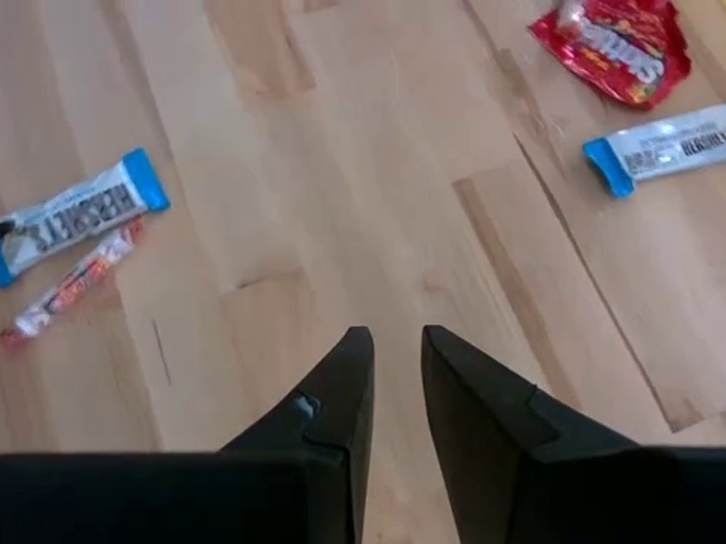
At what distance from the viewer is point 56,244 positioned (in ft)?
0.78

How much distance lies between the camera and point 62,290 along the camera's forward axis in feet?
0.76

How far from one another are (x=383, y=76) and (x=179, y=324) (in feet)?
0.56

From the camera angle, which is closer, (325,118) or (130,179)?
(130,179)

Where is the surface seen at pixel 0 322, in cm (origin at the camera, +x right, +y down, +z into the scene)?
(-17.7, 2.5, 23.7)

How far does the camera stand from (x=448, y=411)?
0.09 meters

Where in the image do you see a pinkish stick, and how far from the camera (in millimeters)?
(71, 280), 232 millimeters

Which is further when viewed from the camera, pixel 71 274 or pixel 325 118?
pixel 325 118

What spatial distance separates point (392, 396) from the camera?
0.23m

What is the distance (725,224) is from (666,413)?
105mm

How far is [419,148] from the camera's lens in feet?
0.86

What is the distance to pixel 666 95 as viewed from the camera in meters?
0.27

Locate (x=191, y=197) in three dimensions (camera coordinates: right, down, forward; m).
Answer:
(-0.089, -0.039, 0.255)

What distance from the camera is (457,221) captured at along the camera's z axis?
0.832 feet

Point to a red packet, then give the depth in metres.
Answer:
(613,43), 0.271 metres

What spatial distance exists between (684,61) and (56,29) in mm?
354

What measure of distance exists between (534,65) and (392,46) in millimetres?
81

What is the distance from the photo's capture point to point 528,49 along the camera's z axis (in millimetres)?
280

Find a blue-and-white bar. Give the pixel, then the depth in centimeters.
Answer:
[67,215], 23.7 centimeters

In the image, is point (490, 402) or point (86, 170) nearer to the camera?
point (490, 402)
